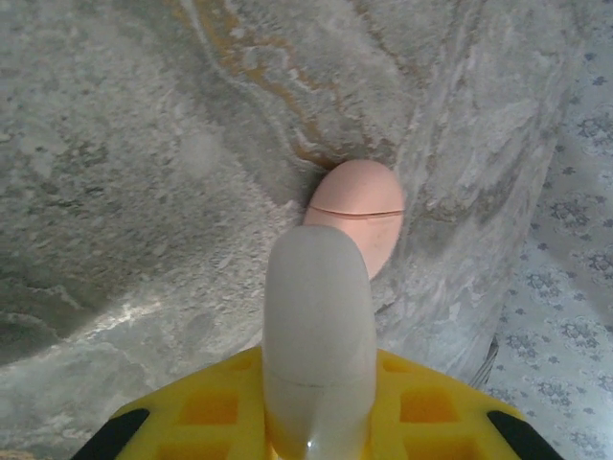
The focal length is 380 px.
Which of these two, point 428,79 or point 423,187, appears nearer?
point 428,79

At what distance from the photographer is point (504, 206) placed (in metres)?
0.354

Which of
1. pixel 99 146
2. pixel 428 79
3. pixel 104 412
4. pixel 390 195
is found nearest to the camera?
pixel 99 146

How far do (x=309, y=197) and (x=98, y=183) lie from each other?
0.074m

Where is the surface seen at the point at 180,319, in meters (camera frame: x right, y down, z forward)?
(-0.038, 0.027, 0.115)

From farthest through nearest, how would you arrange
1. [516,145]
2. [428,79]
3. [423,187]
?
[516,145], [423,187], [428,79]

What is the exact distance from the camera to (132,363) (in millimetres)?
107

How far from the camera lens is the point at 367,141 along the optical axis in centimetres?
15.7

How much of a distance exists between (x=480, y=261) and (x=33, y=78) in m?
0.363

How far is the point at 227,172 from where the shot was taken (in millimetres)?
110

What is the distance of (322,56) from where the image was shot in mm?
122

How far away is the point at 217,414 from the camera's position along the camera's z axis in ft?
0.220

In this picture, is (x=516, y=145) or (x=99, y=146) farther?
(x=516, y=145)

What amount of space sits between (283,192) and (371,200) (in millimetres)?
31

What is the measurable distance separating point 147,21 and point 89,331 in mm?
75

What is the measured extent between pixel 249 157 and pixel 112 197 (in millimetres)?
41

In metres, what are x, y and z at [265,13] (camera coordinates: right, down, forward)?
(-0.011, -0.059, 0.102)

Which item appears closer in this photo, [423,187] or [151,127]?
[151,127]

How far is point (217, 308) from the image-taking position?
0.410 feet

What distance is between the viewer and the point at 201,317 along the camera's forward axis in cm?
12.1

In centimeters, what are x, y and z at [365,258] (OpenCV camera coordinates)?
(2.2, 1.0, 13.8)

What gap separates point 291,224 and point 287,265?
0.235 ft

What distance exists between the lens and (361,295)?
0.067 metres
